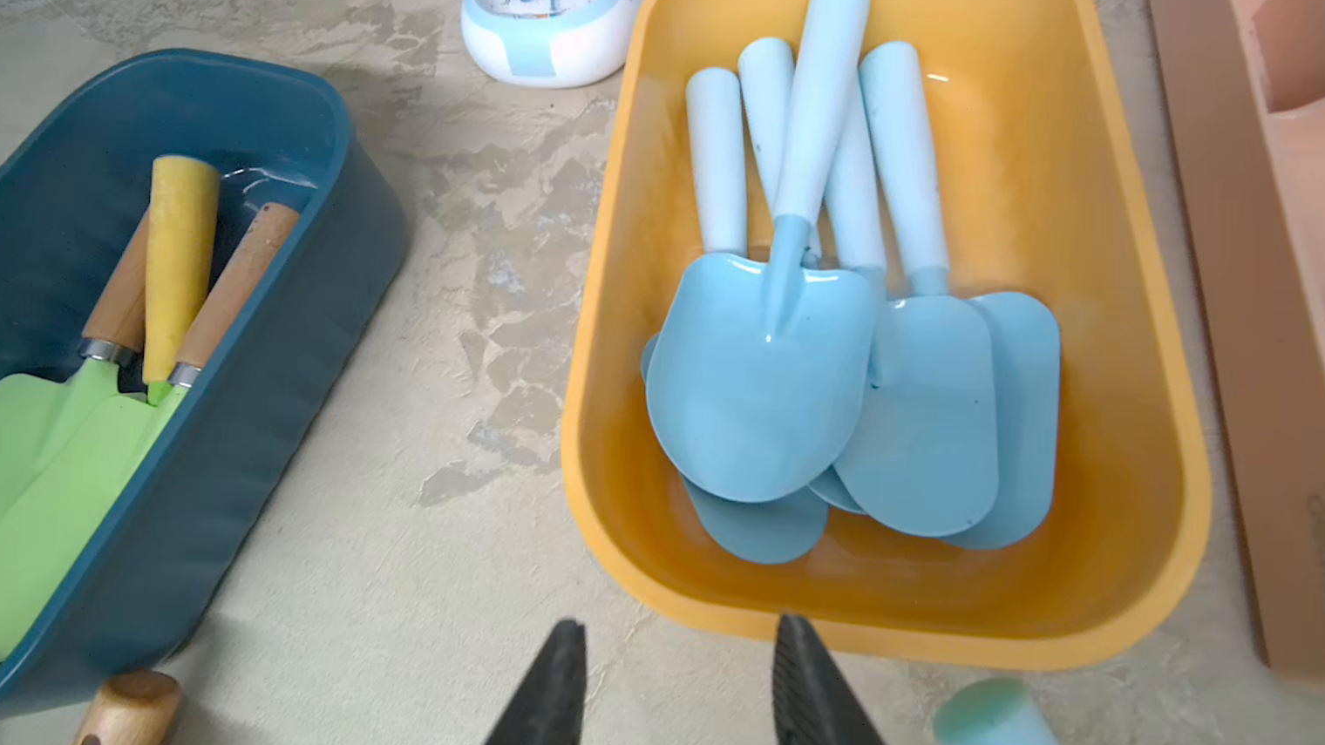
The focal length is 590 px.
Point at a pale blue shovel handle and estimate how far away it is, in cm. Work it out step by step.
Position in the image: (766, 61)
Endpoints: (766, 37), (766, 203)
Size in the image = 203 − 37 = 166 px
Actual size ≈ 7.4 cm
Distance from the camera = focal length × actual size ÷ size in the image = 590 × 7.4 ÷ 166 = 26.3 cm
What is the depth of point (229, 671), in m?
0.221
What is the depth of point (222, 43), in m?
0.381
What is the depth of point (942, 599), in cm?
19.2
